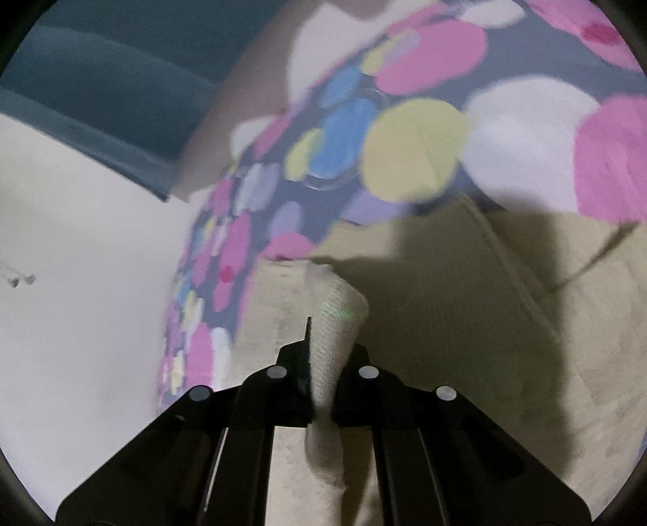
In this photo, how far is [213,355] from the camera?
0.336 metres

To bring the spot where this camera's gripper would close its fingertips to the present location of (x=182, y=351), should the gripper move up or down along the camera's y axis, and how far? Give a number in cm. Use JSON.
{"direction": "down", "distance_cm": 18.3}

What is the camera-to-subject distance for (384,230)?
158 millimetres

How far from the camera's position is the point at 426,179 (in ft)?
0.487

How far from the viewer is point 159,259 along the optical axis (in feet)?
3.313

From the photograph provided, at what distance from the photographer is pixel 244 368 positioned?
0.233m

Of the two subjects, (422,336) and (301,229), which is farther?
(301,229)

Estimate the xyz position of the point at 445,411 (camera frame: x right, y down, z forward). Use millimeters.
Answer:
(37, 45, 57)

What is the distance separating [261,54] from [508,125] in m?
0.470

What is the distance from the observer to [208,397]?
2.46 inches

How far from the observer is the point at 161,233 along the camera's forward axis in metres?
0.846

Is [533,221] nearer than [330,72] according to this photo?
Yes

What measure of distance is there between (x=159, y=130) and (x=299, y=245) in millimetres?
410

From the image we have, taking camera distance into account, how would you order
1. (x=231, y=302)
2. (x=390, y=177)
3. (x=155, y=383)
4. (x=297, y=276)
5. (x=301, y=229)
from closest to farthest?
(x=390, y=177) → (x=297, y=276) → (x=301, y=229) → (x=231, y=302) → (x=155, y=383)

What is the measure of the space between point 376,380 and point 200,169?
70.8 cm

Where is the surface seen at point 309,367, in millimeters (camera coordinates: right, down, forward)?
(-5, 39, 83)

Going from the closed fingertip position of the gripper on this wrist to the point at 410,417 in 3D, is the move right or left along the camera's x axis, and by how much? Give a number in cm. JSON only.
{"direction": "right", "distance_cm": 2.4}

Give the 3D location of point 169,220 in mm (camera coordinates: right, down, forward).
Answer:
(-572, -148, 788)

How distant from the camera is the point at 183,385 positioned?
42.7 centimetres

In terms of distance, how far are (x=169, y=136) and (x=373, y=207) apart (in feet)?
1.501

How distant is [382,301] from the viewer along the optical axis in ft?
0.460

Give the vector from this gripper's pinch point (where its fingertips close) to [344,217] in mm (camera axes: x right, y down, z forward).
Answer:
(17, -72, 76)

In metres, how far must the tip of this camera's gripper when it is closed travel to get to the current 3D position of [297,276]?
0.093

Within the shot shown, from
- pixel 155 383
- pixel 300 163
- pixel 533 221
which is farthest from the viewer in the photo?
pixel 155 383

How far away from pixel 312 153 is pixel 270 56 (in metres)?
0.295

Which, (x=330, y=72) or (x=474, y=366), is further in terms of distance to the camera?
(x=330, y=72)

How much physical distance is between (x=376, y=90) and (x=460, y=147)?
0.152 metres
